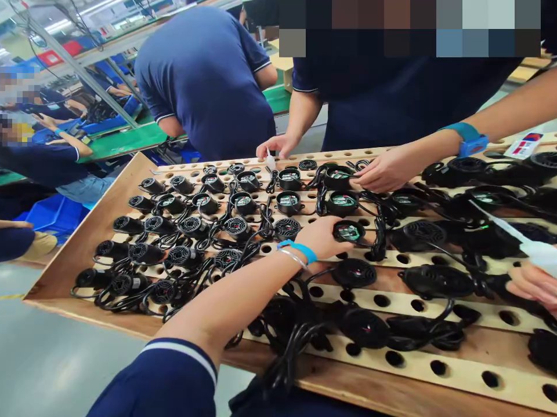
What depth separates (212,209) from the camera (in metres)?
0.51

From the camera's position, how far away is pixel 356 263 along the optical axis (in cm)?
35.9

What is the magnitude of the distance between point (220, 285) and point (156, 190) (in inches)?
20.83

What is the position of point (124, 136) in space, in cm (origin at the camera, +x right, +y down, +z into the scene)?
(-119.1, -75.4, 119.4)

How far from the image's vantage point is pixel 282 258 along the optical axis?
0.29 m

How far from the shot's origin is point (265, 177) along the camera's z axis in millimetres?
576

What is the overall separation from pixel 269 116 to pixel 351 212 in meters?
0.57

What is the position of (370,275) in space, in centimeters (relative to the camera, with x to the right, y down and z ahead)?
(14.5, 14.6, 34.1)

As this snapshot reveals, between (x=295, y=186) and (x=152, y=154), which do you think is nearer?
(x=295, y=186)

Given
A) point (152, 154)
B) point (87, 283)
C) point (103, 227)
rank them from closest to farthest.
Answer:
point (87, 283) < point (103, 227) < point (152, 154)

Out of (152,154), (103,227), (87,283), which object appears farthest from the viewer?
(152,154)

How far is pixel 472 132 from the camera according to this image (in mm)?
356

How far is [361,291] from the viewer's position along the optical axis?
15.12 inches

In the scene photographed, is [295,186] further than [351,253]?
Yes

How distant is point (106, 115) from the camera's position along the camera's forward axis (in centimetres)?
109.8

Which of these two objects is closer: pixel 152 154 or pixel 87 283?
pixel 87 283

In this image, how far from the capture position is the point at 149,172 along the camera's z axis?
65.0 centimetres

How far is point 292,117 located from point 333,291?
2.097 ft

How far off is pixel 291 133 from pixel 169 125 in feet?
1.77

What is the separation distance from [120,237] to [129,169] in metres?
0.31

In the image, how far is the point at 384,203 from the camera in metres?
0.45

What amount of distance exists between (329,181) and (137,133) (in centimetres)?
154.4

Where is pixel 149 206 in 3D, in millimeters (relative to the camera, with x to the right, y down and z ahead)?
(-429, -12, 532)
